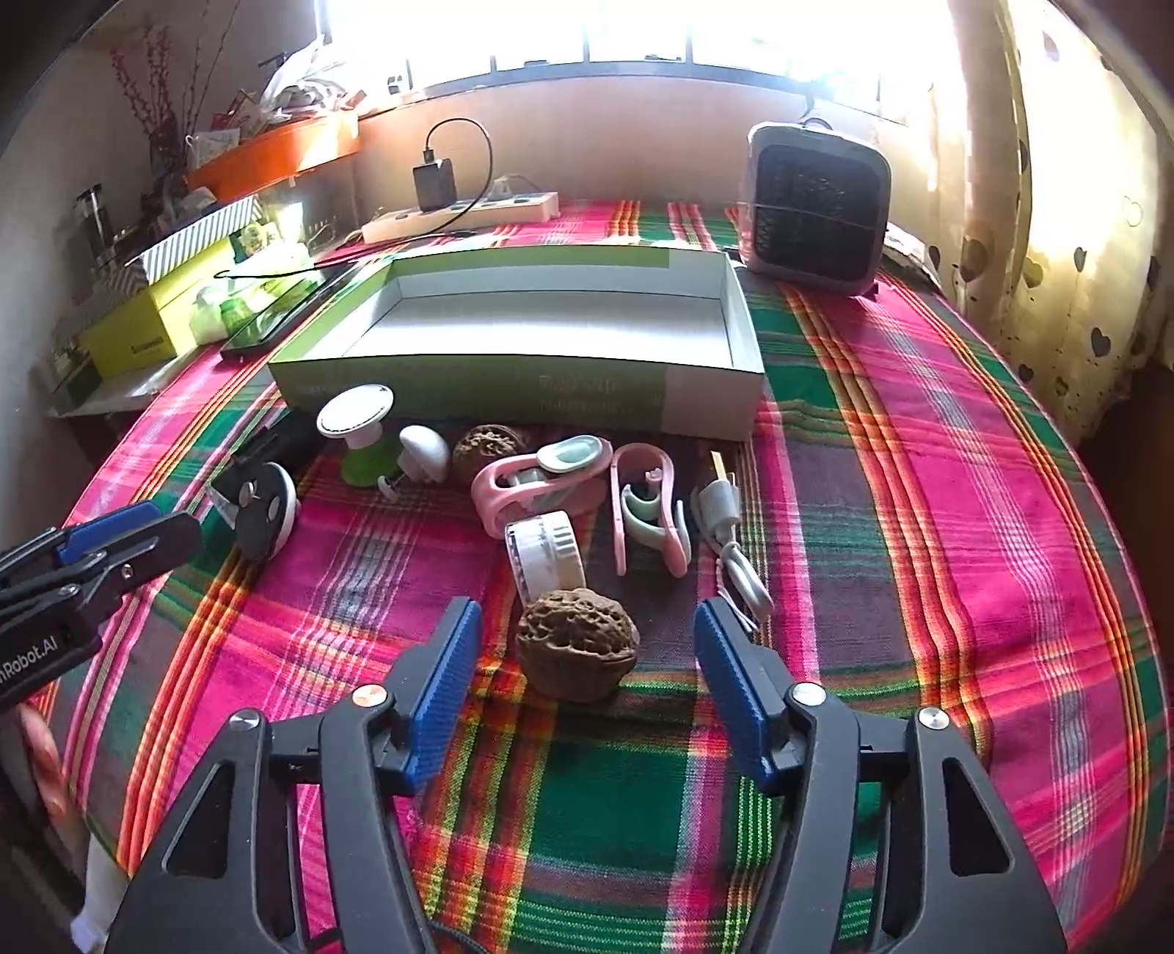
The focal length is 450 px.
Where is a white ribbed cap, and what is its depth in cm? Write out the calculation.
Pixel: (543, 551)
Endpoints: (511, 567), (578, 549)
Size in the image = √((578 − 511)² + (567 − 549)²) = 69 px
True size ≈ 2.0 cm
Distance = focal length × true size / size in the image = 450 × 2.0 / 69 = 13.0 cm
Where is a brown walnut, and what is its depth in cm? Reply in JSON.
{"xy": [577, 646], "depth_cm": 10.5}
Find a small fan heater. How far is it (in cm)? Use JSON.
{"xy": [815, 213], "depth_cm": 25.0}
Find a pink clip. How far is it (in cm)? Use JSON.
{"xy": [529, 478], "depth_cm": 15.0}
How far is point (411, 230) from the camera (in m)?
0.470
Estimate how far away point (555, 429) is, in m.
0.192
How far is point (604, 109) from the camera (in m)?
0.456
